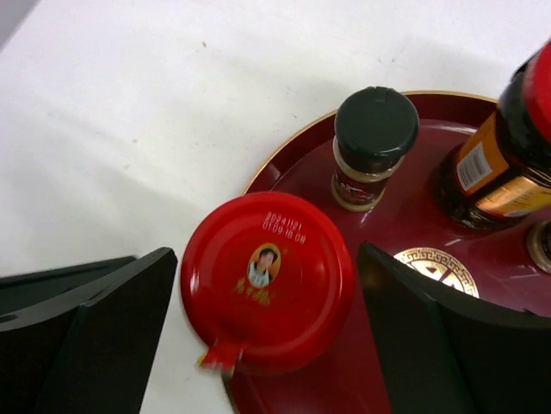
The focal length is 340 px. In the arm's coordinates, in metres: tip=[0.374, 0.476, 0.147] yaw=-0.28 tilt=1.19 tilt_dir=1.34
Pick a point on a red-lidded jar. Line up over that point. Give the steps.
Red-lidded jar: at (267, 273)
Spot straight below the gripper: (265, 253)
Error right in the picture ≈ 0.005 m
Error up in the picture ≈ -0.012 m
Picture right, in the arm's axes = (cos(yaw), sin(yaw)) = (cos(-0.28), sin(-0.28)) = (0.961, -0.276)
Picture up, in the arm's axes = (-sin(yaw), cos(yaw)) = (0.276, 0.961)
Move = error right × picture right + error up × picture up = 0.005 × (0.961, -0.276) + (-0.012) × (0.276, 0.961) = (0.001, -0.013) m
Goal = tip + move = (0.374, 0.476) + (0.001, -0.013) = (0.375, 0.463) m
Length of the move = √(0.001² + (-0.013)²) = 0.013 m
Lined up already (within 0.02 m)? 0.013 < 0.02, so yes
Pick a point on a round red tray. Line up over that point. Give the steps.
Round red tray: at (491, 266)
Spot straight below the gripper: (265, 253)
Error right in the picture ≈ 0.145 m
Error up in the picture ≈ 0.005 m (as if seen from straight overhead; perspective puts the point's pixel below the landing spot)
Picture right, in the arm's axes = (cos(yaw), sin(yaw)) = (cos(-0.28), sin(-0.28)) = (0.961, -0.276)
Picture up, in the arm's axes = (-sin(yaw), cos(yaw)) = (0.276, 0.961)
Move = error right × picture right + error up × picture up = 0.145 × (0.961, -0.276) + 0.005 × (0.276, 0.961) = (0.141, -0.035) m
Goal = tip + move = (0.374, 0.476) + (0.141, -0.035) = (0.515, 0.441) m
Length of the move = √(0.141² + (-0.035)²) = 0.145 m
Lined up already (within 0.02 m)? 0.145 ≥ 0.02, so no
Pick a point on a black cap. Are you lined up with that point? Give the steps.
Black cap: at (377, 120)
Spot straight below the gripper: (265, 253)
Error right in the picture ≈ 0.056 m
Error up in the picture ≈ 0.064 m
Picture right, in the arm's axes = (cos(yaw), sin(yaw)) = (cos(-0.28), sin(-0.28)) = (0.961, -0.276)
Picture up, in the arm's axes = (-sin(yaw), cos(yaw)) = (0.276, 0.961)
Move = error right × picture right + error up × picture up = 0.056 × (0.961, -0.276) + 0.064 × (0.276, 0.961) = (0.071, 0.046) m
Goal = tip + move = (0.374, 0.476) + (0.071, 0.046) = (0.445, 0.522) m
Length of the move = √(0.071² + 0.046²) = 0.085 m
Lined up (within 0.02 m)? 0.085 ≥ 0.02, so no
